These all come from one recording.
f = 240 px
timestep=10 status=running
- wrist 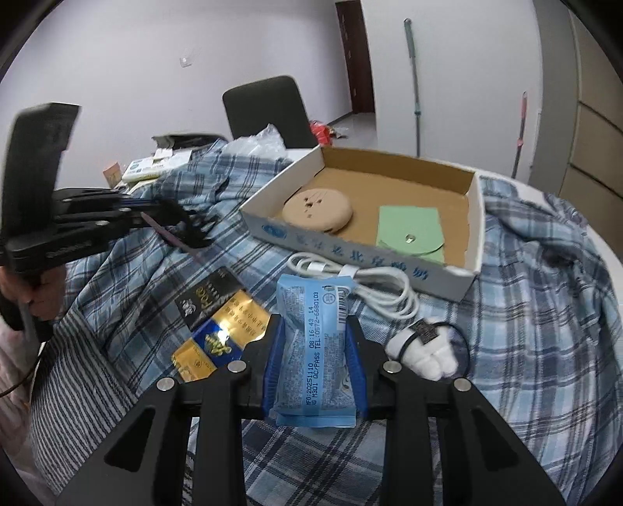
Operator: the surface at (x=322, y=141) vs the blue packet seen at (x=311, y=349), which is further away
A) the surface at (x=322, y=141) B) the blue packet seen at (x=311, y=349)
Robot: A
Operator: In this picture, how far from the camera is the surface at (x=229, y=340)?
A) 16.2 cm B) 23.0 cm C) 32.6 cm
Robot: A
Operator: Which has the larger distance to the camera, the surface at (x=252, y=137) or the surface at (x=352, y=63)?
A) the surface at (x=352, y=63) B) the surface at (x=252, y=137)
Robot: A
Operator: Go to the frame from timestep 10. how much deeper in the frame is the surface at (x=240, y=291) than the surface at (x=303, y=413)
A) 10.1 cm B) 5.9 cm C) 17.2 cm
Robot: A
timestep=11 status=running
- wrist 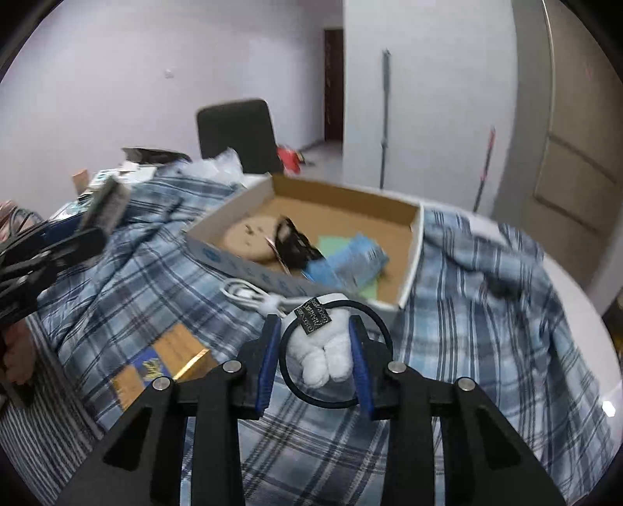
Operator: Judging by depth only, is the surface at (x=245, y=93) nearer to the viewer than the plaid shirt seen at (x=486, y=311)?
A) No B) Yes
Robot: A
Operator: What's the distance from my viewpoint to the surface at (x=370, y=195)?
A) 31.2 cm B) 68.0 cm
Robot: A
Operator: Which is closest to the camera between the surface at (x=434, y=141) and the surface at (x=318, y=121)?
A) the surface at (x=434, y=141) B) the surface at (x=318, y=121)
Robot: A
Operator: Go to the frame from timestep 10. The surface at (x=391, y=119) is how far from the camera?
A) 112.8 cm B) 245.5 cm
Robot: A
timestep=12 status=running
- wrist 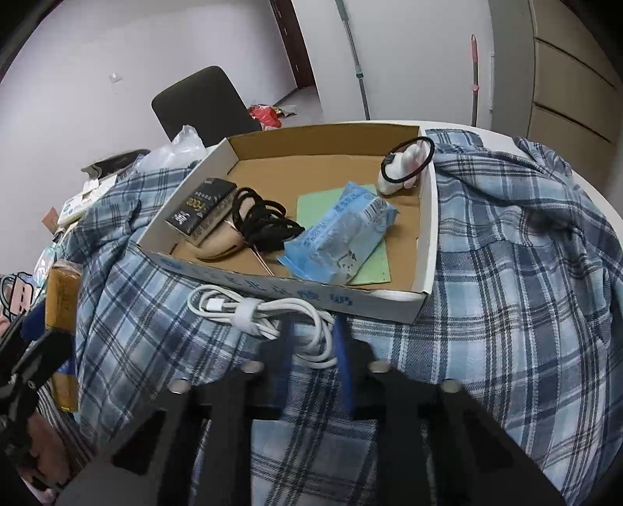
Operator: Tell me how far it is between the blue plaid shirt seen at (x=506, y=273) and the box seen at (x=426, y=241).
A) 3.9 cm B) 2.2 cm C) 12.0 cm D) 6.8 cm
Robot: D
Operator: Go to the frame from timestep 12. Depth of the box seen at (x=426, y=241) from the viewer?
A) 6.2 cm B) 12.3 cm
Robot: B
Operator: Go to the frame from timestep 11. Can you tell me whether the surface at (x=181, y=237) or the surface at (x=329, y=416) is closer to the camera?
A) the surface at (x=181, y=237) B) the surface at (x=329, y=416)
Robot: B
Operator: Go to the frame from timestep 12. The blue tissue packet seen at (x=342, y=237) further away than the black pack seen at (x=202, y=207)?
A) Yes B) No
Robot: B
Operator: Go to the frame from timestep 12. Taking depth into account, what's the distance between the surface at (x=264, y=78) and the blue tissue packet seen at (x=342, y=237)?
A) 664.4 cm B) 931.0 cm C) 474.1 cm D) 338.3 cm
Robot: D
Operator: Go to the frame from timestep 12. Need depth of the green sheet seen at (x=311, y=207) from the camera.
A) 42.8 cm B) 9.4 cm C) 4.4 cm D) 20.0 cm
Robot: D
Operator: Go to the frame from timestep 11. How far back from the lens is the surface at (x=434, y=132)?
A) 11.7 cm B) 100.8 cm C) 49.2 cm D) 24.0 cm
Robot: B
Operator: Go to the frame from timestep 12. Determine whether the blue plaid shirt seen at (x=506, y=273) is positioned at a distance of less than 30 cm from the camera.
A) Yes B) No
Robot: A
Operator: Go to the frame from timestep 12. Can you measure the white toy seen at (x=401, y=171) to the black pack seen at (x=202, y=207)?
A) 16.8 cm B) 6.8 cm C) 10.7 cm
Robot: A
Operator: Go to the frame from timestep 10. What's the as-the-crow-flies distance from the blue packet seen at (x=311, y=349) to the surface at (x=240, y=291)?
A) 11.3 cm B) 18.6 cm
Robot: A
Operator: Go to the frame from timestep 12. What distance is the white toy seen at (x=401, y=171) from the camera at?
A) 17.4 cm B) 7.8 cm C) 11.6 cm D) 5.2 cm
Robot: A
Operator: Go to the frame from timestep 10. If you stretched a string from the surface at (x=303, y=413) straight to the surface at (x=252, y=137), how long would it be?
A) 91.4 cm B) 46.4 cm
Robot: B
